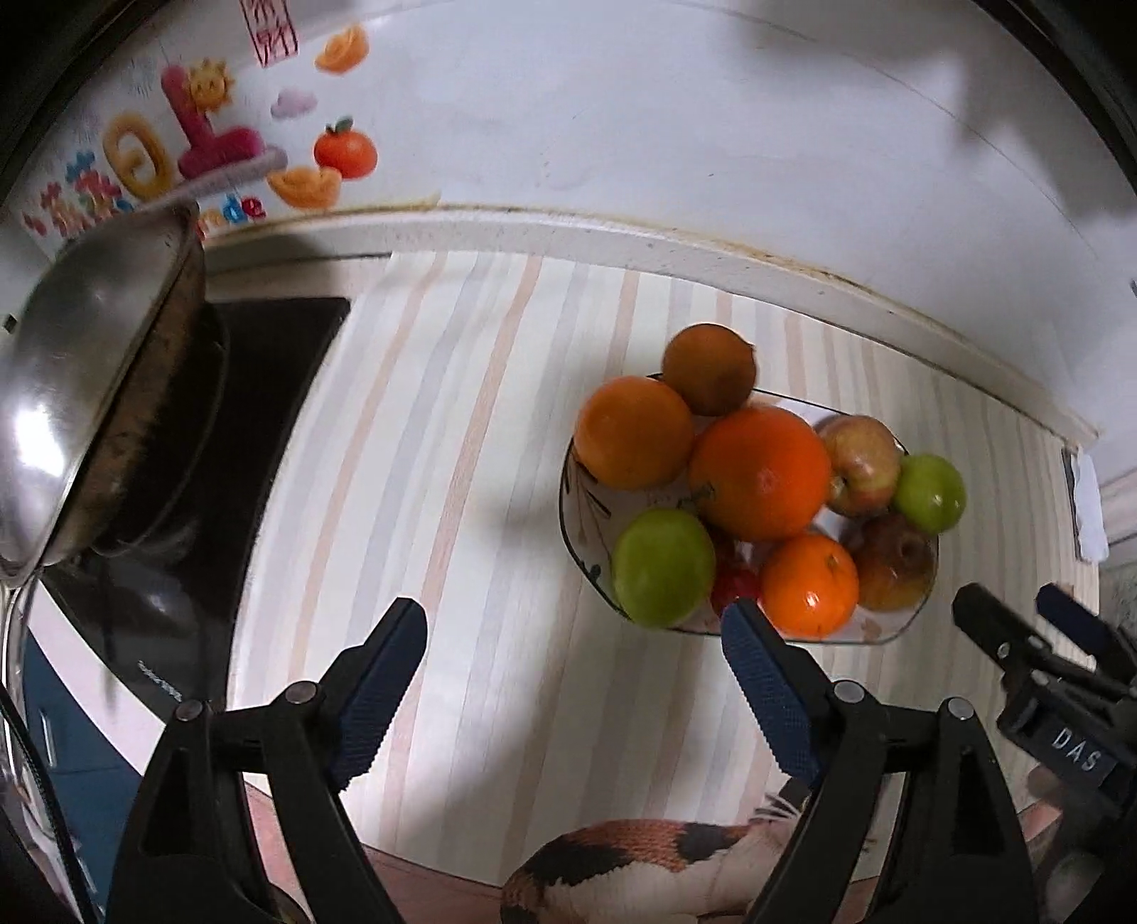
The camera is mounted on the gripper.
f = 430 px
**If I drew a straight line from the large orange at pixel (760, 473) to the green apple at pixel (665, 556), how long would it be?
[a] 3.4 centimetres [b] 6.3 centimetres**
[b]

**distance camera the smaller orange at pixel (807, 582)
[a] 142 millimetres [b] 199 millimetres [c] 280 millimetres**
[b]

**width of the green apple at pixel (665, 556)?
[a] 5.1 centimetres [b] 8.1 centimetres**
[a]

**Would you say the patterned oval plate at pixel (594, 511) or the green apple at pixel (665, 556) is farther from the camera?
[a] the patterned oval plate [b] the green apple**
[a]

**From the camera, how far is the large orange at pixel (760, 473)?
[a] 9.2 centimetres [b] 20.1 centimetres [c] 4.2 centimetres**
[b]

